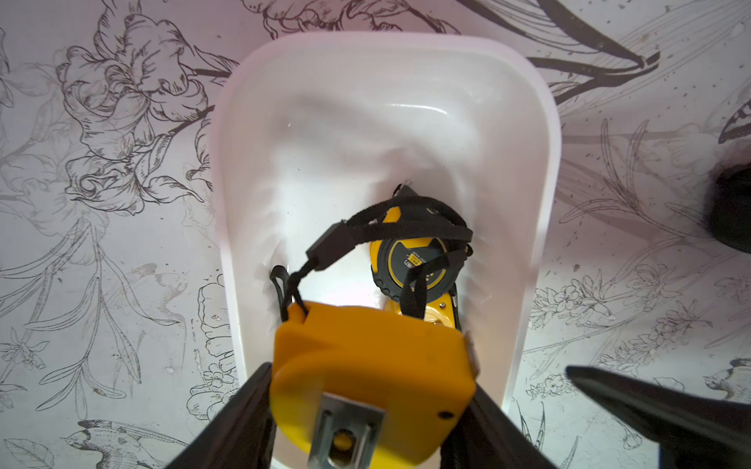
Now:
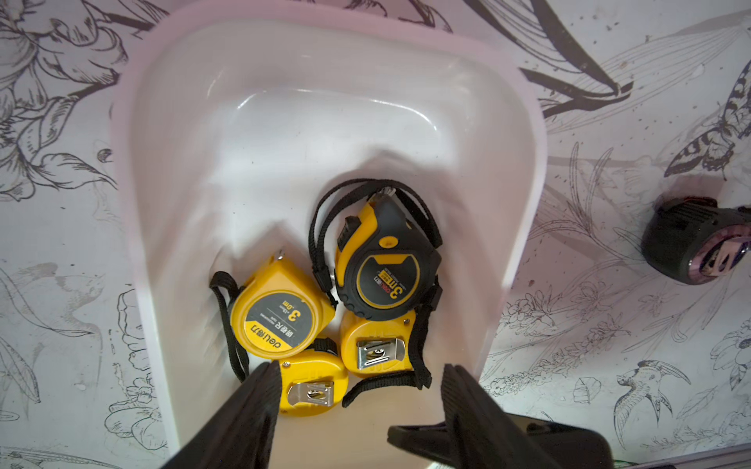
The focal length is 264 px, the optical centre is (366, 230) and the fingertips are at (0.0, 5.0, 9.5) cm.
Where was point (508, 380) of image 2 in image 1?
[565, 377]
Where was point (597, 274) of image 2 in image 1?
[655, 256]
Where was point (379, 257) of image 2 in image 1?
[406, 241]
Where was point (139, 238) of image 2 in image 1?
[225, 228]
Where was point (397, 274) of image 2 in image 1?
[425, 256]
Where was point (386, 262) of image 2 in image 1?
[413, 245]
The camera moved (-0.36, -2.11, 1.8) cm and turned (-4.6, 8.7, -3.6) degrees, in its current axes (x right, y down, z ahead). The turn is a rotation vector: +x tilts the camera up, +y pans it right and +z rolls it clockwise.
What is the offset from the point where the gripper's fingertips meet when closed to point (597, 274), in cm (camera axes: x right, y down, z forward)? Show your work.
Same point in image 1: (655, 256)
Lens distortion: small
Without the rotation = (655, 256) rotated by (4.6, -8.7, 3.6) degrees = (576, 247)
Disparity in y = 247 - 274 = -27 px
Pixels from centre = 247 - 230 = 17 px
Depth = (focal length · move down - pixels from centre · move ahead) / disparity = (264 · (-2.11) - 17 · 1.8) / (-27) = (-557.04 - 30.6) / (-27) = -587.64 / (-27) = 21.8 cm
Right of the camera ≈ 19.2 cm
Down from the camera ≈ 3.4 cm
From the fingertips = (right, down, depth) - fingertips = (19.2, 3.4, 21.8) - (0.0, 5.0, 9.5) = (19.2, -1.6, 12.3) cm
Between the fingers? no
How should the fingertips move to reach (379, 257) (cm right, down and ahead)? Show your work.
Same point in image 1: (406, 241)
Lens distortion: small
Without the rotation = (406, 241) rotated by (4.6, -8.7, 3.6) degrees = (366, 221)
Disparity in y = 221 - 257 = -36 px
Pixels from centre = 221 - 230 = -9 px
Depth = (focal length · move down - pixels from centre · move ahead) / disparity = (264 · (-2.11) - (-9) · 1.8) / (-36) = (-557.04 - (-16.2)) / (-36) = -540.84 / (-36) = 15.0 cm
Right of the camera = (x - centre x) · depth / focal length = (379 - 366) · 15.0 / 264 = 0.7 cm
Down from the camera = (y - centre y) · depth / focal length = (257 - 230) · 15.0 / 264 = 1.5 cm
From the fingertips = (right, down, depth) - fingertips = (0.7, 1.5, 15.0) - (0.0, 5.0, 9.5) = (0.7, -3.5, 5.5) cm
Between the fingers? no
